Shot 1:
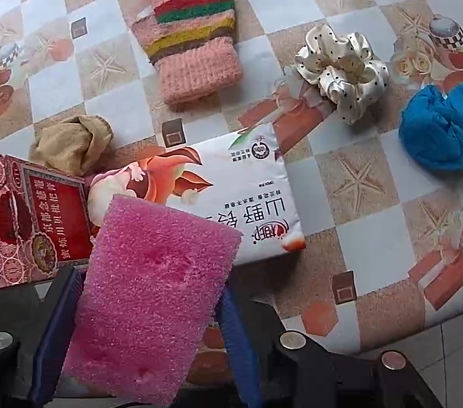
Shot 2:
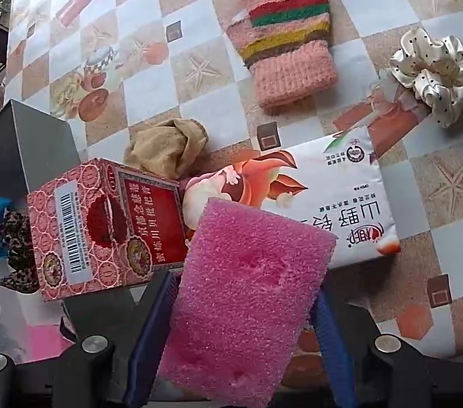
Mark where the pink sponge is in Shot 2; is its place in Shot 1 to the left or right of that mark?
Left.
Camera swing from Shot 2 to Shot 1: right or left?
Right.
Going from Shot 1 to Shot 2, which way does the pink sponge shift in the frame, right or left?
Right.
